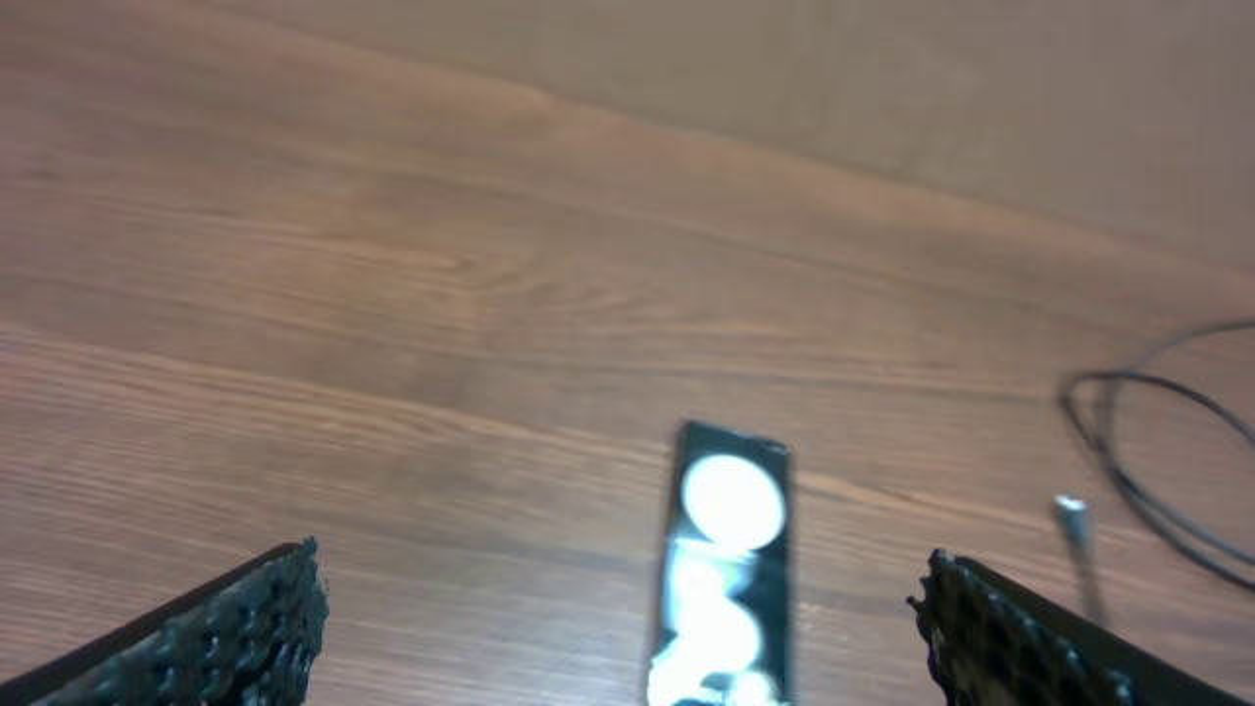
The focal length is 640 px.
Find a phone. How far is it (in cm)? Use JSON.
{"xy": [720, 663], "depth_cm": 30.4}
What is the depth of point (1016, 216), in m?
0.657
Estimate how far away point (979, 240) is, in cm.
60.9
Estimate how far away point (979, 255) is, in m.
0.592
